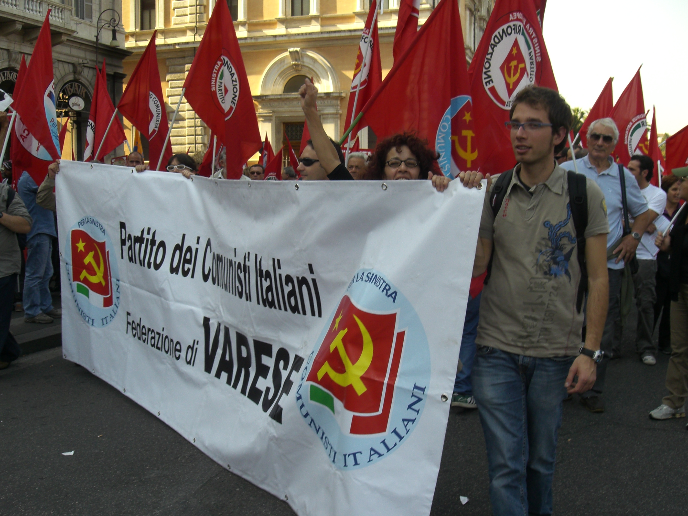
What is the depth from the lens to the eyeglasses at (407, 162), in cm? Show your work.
Edge pixels: (385, 163), (419, 162)
Actual span across the line of sight ≈ 13.9 cm
Apparent span = sqrt((419 - 385)^2 + (163 - 162)^2) = 34 px
Focal length ≈ 750 px
Depth = focal length * actual span / apparent span = 750 * 13.9 / 34 = 306.6 cm
